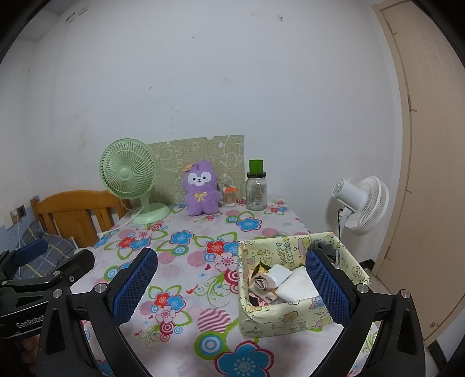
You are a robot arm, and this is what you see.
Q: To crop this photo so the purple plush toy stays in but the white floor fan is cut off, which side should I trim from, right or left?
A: right
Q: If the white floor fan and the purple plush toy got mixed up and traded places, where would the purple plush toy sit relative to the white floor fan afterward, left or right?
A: right
